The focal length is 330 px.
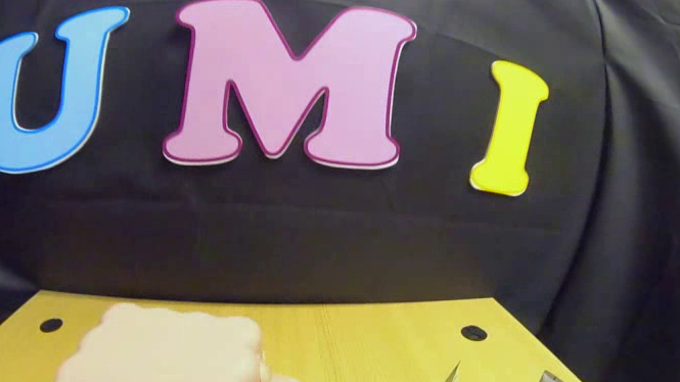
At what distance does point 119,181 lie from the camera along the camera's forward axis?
0.441 metres

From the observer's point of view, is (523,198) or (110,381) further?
(523,198)

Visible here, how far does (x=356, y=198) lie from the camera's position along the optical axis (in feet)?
1.753

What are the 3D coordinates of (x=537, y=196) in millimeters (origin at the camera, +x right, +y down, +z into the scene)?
(411, -8, 601)

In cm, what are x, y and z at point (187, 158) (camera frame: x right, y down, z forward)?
(-22.4, -6.4, 45.2)

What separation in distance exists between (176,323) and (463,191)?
51.2 cm

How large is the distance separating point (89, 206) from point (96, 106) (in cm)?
19.6

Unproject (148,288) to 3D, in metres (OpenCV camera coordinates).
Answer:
(-0.379, 0.199, 0.538)

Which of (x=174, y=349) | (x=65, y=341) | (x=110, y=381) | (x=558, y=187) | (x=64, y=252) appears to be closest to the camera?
(x=110, y=381)

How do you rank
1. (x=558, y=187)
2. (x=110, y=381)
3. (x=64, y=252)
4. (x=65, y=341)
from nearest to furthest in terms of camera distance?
1. (x=110, y=381)
2. (x=65, y=341)
3. (x=64, y=252)
4. (x=558, y=187)

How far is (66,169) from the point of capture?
405 mm

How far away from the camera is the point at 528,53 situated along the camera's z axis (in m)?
0.506

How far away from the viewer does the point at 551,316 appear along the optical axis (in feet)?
2.342

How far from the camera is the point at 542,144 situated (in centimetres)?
56.8

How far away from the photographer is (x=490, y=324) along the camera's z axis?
584mm

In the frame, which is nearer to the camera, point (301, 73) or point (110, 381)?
point (110, 381)

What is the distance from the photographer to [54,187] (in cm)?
41.0

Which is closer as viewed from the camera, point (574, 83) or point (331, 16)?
point (331, 16)

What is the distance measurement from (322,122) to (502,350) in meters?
0.556

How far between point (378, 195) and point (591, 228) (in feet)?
1.909

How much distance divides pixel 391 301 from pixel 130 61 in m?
0.699

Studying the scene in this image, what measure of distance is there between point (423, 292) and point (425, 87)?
1.509 feet

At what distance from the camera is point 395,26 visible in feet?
1.469
